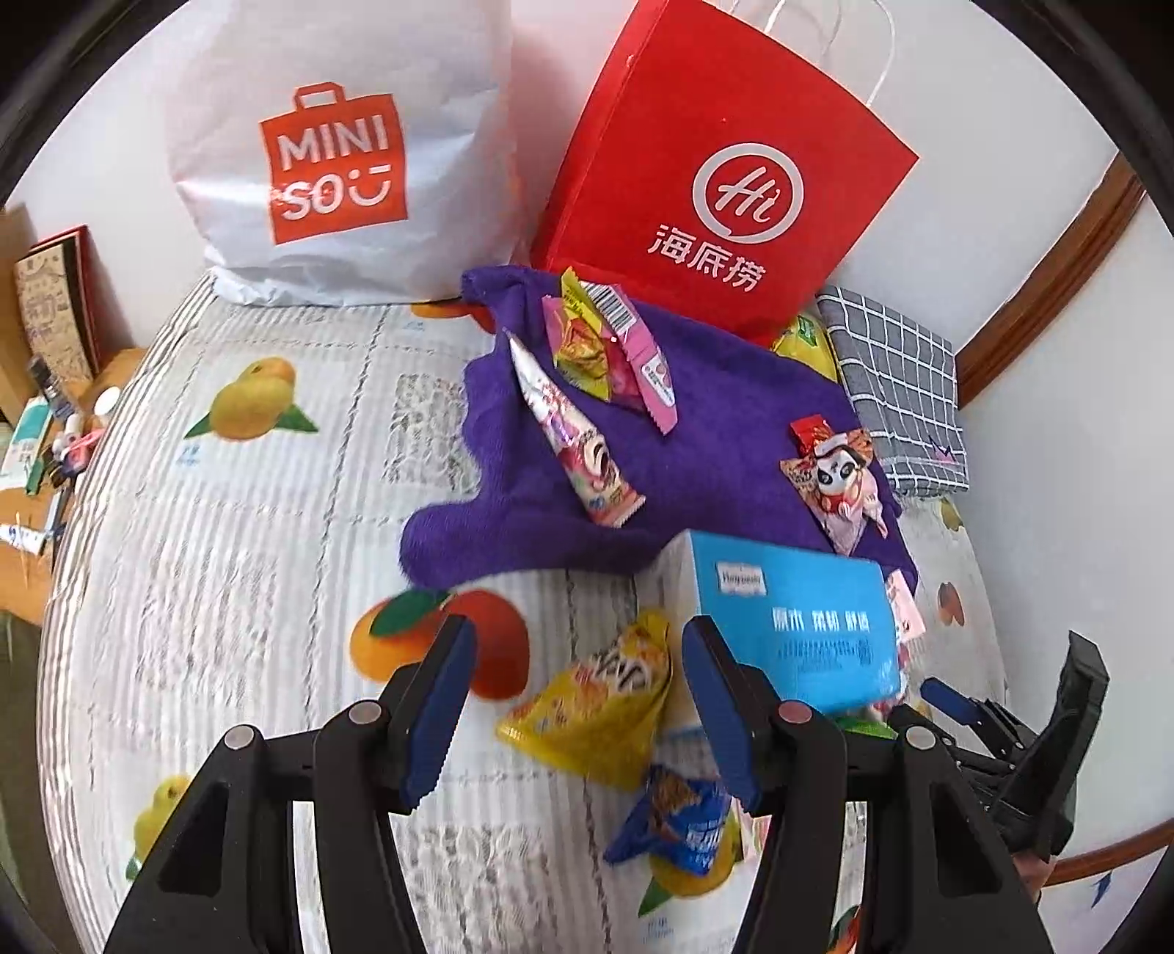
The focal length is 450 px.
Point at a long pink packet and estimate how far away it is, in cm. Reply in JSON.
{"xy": [573, 441], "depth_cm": 23.4}
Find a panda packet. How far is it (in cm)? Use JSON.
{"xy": [837, 485], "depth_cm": 28.7}
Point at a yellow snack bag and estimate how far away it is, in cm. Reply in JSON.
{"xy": [599, 709], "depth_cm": 16.0}
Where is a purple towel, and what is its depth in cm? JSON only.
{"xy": [705, 441], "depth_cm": 31.6}
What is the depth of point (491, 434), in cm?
21.6
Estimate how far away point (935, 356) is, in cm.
46.4
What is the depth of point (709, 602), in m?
0.18
